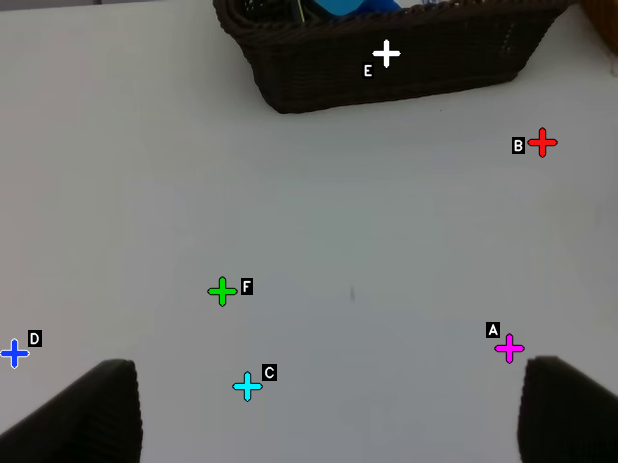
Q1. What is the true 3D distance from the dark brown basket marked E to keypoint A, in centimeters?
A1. 25.1 cm

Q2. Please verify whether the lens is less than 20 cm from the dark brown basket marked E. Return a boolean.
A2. false

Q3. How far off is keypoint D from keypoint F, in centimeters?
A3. 14.5 cm

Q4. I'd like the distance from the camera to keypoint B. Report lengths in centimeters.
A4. 51.6 cm

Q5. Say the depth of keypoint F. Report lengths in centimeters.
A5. 43.0 cm

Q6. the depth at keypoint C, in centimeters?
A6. 38.8 cm

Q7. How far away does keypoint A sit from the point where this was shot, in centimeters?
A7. 40.2 cm

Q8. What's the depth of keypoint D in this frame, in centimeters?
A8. 40.5 cm

